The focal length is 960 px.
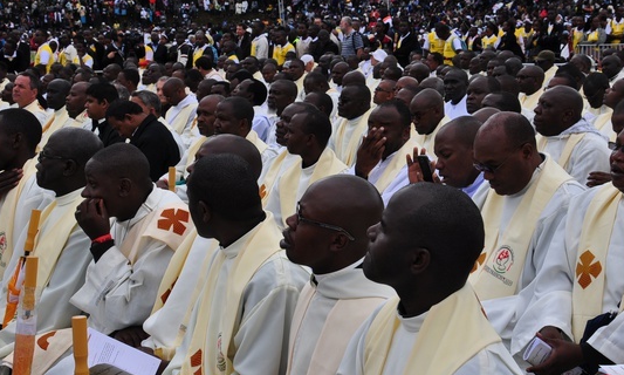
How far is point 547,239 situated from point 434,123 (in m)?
3.25

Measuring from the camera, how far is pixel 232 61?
55.4ft

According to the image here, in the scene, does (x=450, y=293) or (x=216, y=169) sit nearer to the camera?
(x=450, y=293)

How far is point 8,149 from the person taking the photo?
675cm

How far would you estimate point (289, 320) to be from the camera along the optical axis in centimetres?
416

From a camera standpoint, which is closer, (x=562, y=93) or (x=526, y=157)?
(x=526, y=157)

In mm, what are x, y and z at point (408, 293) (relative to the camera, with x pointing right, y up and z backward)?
(320, -353, -3188)

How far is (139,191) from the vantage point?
5360mm

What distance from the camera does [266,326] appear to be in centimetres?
408

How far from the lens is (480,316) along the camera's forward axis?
3.09 m

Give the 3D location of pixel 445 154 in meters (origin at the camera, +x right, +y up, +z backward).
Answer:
(0.81, 0.20, -5.81)

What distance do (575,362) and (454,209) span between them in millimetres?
1523

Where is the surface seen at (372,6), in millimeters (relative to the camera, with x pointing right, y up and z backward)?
(2725, 8097, -42803)

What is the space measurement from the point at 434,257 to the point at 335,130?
752 cm

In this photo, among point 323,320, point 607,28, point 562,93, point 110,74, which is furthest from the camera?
point 607,28

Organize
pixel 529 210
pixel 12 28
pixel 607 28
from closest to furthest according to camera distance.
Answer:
pixel 529 210, pixel 607 28, pixel 12 28

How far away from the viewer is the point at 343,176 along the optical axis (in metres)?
4.03

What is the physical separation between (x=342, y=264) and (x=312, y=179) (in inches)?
132

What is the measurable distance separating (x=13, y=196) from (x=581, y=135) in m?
4.20

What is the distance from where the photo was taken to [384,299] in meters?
3.91

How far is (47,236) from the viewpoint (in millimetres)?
5761

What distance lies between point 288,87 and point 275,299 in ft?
22.3
